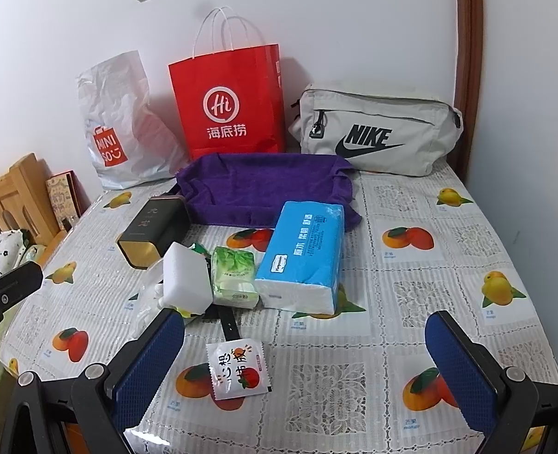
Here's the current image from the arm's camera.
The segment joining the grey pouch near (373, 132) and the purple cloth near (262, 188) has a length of 0.254 meters.
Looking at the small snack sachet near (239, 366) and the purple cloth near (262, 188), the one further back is the purple cloth.
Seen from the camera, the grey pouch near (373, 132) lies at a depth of 0.538 meters.
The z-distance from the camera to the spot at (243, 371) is 0.271 meters.
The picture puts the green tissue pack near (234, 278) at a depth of 0.334 meters.
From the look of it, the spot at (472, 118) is 0.594 meters from the camera.
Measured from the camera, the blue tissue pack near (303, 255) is 0.330 meters away.
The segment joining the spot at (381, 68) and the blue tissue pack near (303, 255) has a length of 0.565 meters.
